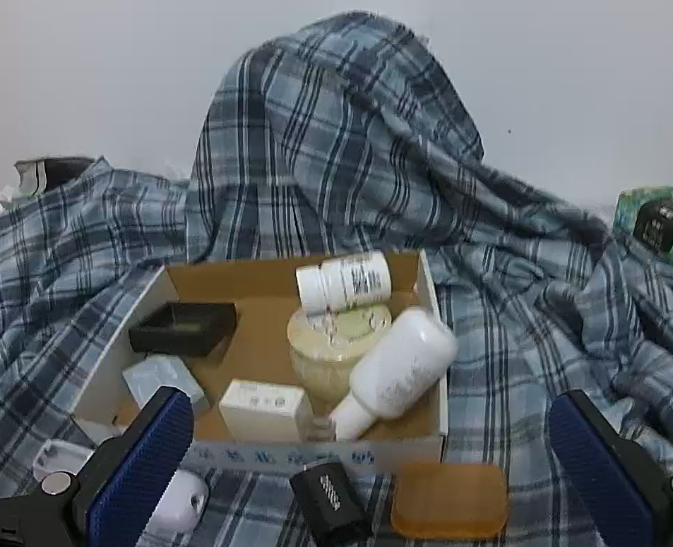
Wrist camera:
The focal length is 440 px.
range to the cream round tin at (327, 353) (centimetres): 25.8
depth offset the cardboard box at (426, 279) relative to the black block at (330, 502) (centimetres): 12.6
range delta the point at (445, 94) minus the amber soap bar at (450, 502) (centimetres): 16.6
shallower of the pill bottle at (344, 282) and the white bottle at (397, 361): white bottle
Euclidean the plaid cloth at (341, 135)–the point at (0, 255) (centimetres): 40.5
the plaid cloth at (341, 135) depth (centimetres): 34.3
the small white box at (263, 409) observed depth (centimetres): 22.7
